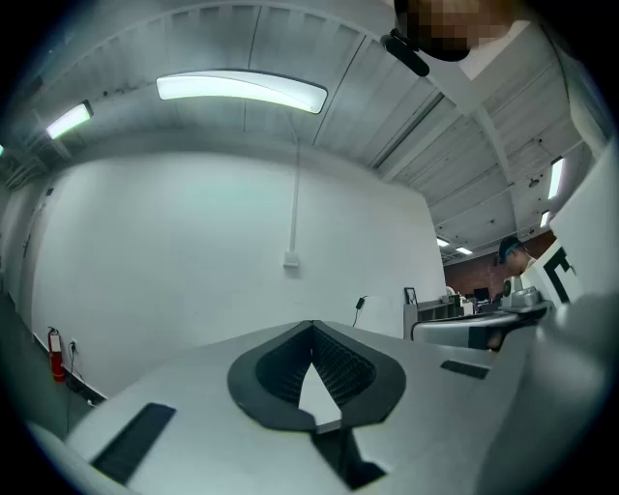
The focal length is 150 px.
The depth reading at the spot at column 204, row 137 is 979 mm.
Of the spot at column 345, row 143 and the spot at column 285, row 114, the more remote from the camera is the spot at column 345, row 143.
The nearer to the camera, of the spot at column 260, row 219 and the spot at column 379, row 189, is the spot at column 260, row 219.
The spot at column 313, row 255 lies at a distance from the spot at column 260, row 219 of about 426 mm.
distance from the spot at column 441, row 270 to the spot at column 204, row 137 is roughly 2929 mm
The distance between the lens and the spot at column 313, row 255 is 969 mm.
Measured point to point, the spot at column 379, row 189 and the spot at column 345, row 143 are 601 mm apart.
